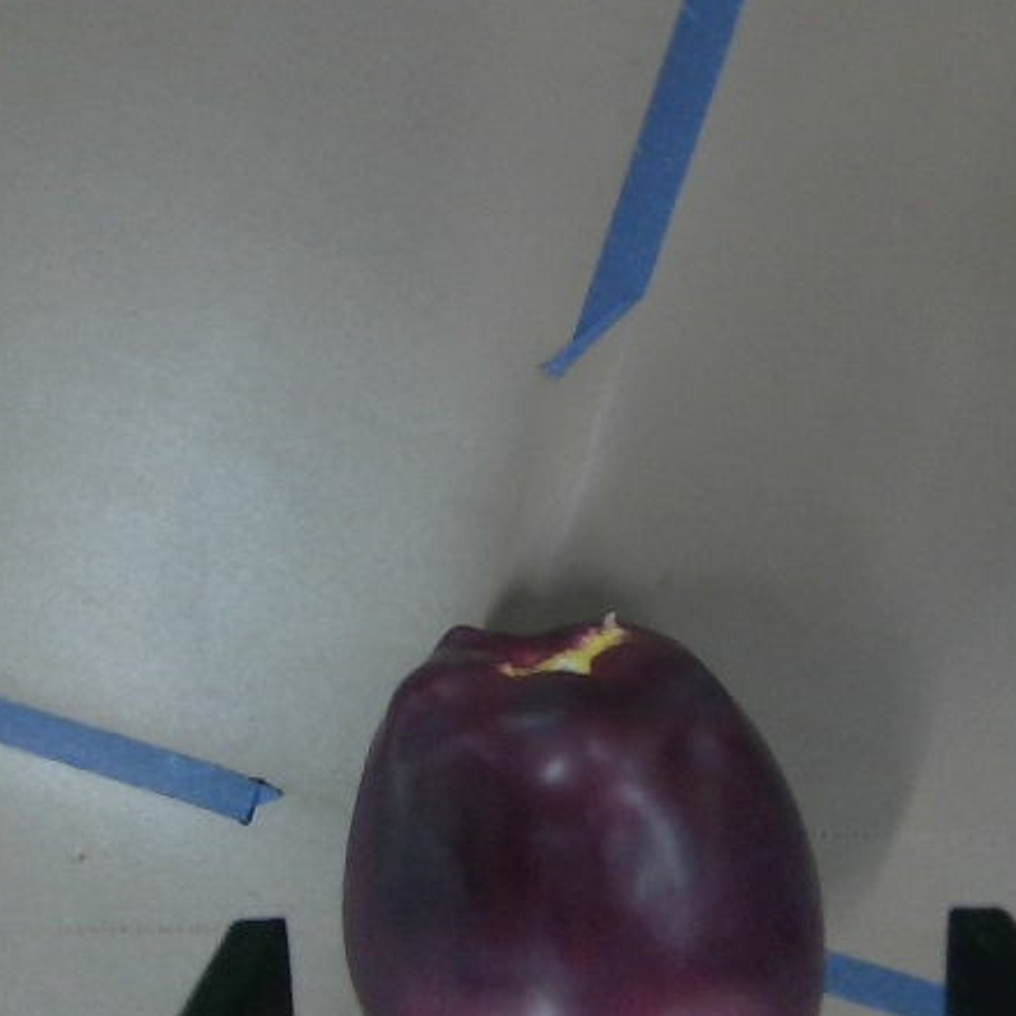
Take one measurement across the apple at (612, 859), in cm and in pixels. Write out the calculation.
True size: about 7.6 cm
Endpoints: (346, 859), (815, 859)
Size in pixels = 815 - 346 = 469 px
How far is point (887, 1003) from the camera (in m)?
0.22
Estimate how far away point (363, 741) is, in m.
0.21
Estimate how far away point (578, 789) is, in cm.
15.7
